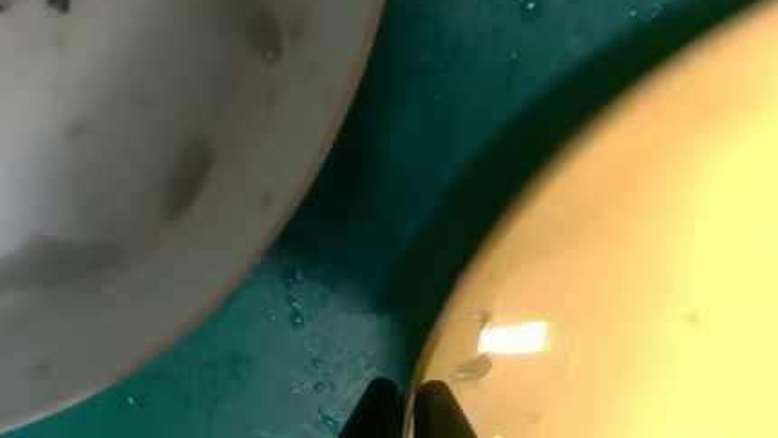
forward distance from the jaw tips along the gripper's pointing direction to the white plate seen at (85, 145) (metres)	0.015
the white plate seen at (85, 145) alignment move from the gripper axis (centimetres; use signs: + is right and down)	-5.0, -4.0
